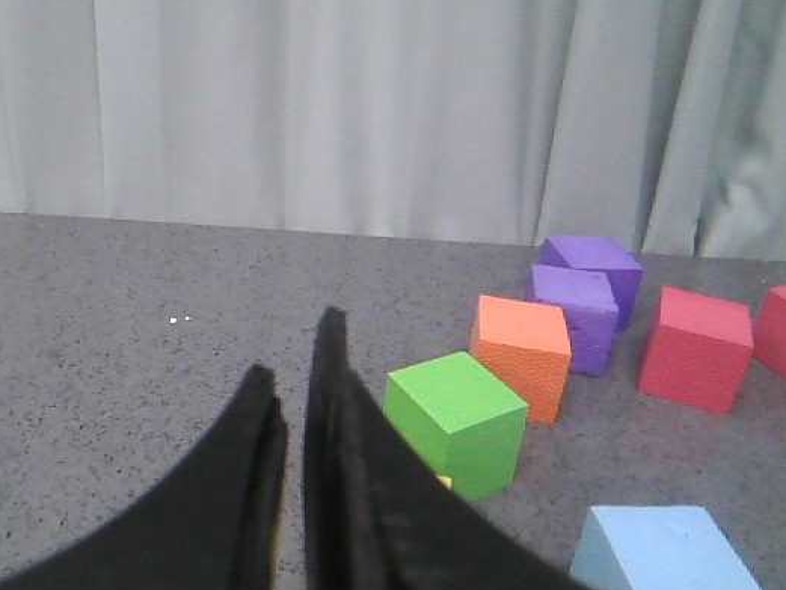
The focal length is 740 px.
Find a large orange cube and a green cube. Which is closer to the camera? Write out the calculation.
Large orange cube: at (518, 338), depth ≈ 50.1 cm
Green cube: at (454, 412), depth ≈ 42.7 cm
Comparison: 42.7 < 50.1
Closer to the camera: green cube
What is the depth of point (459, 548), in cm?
7.0
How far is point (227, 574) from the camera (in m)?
0.062
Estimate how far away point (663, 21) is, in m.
0.665
